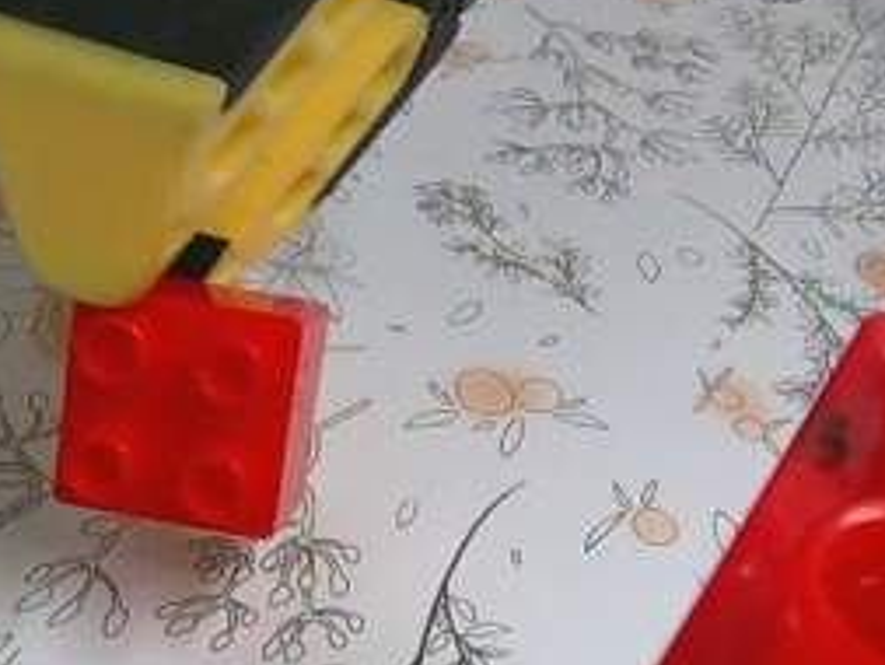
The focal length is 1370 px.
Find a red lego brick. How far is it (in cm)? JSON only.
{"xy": [187, 421], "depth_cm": 18.4}
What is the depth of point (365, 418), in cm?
24.2
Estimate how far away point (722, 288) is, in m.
0.290
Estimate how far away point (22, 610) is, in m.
0.198
